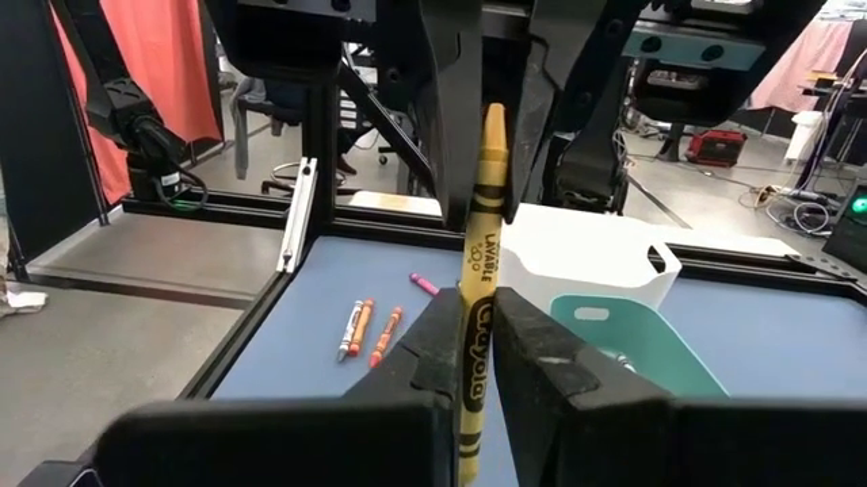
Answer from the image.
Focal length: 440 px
Query: Fingertips to the yellow crayon, what's the distance?
Result: 0.5 inches
